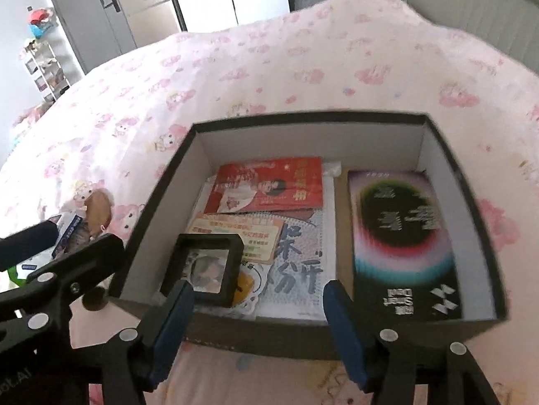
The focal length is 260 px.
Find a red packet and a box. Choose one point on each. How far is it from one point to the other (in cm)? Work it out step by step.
Red packet: at (278, 183), depth ≈ 29.4 cm
Box: at (365, 140), depth ≈ 27.5 cm
Difference across the image ≈ 11.7 cm
Depth difference = 29.4 - 27.5 = 1.9 cm
Straight-line distance = √(difference across the image² + depth difference²) = √(11.7² + 1.9²) = 11.9 cm
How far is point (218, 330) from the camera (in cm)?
17.4
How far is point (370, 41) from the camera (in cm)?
51.1
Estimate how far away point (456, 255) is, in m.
0.184
